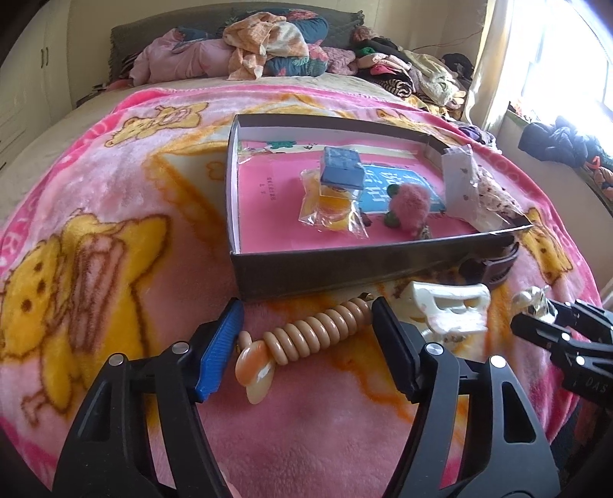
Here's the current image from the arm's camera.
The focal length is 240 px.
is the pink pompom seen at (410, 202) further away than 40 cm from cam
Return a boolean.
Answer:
false
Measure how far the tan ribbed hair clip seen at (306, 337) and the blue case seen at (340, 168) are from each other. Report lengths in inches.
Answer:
4.4 in
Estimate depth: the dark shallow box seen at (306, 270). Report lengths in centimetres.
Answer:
11.2 cm
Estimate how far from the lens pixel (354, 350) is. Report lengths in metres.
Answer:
0.117 m
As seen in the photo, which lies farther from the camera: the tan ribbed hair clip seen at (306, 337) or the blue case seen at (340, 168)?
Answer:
the blue case
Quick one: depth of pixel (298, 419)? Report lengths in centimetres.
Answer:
8.9 cm
